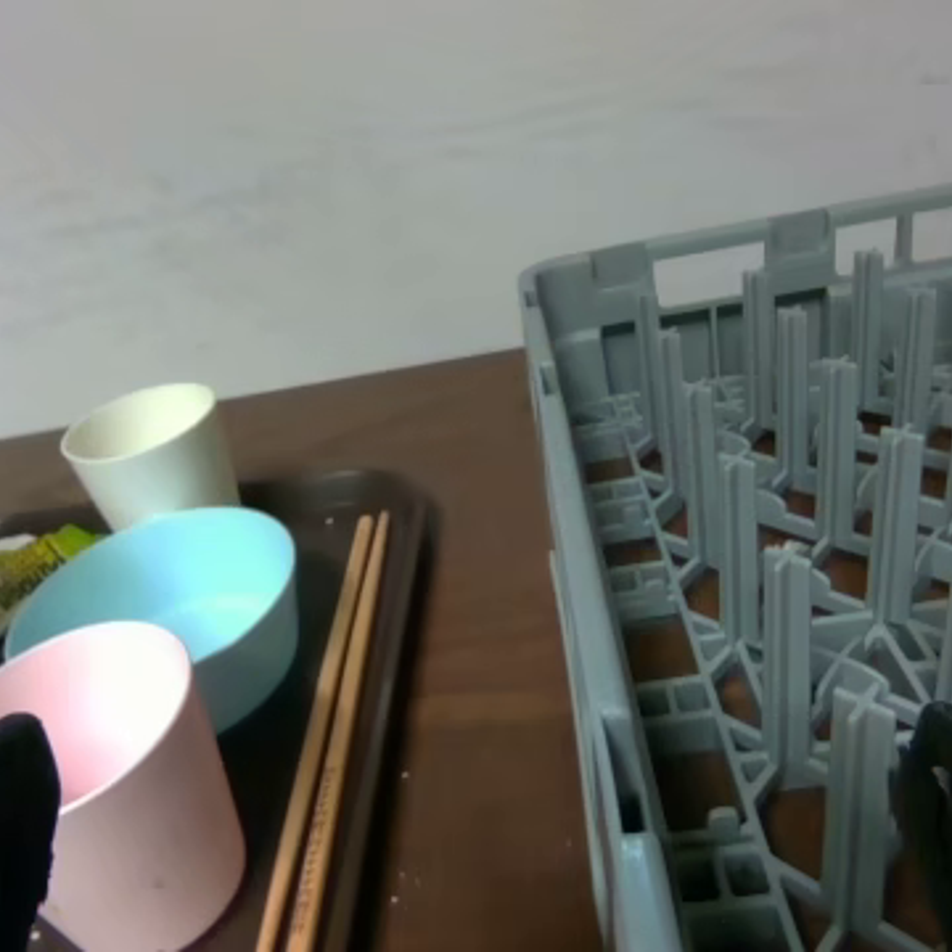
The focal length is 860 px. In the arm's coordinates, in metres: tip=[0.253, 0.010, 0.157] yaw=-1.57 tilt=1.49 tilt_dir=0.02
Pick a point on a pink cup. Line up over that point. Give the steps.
Pink cup: at (149, 850)
Where the gripper would land: below the picture
Offset right in the picture ≈ -0.107 m
Offset up in the picture ≈ 0.082 m
Picture right, in the arm's axes = (cos(yaw), sin(yaw)) = (cos(-1.57), sin(-1.57)) = (0.001, -1.000)
Picture up, in the arm's axes = (-sin(yaw), cos(yaw)) = (1.000, 0.001)
Move = offset right · picture right + offset up · picture up = -0.107 · (0.001, -1.000) + 0.082 · (1.000, 0.001) = (0.082, 0.107) m
Goal = tip + move = (0.253, 0.010) + (0.082, 0.107) = (0.335, 0.117) m
Distance to move = √(0.082² + 0.107²) = 0.135 m
Lined up before the move (within 0.02 m)? 0.135 ≥ 0.02, so no
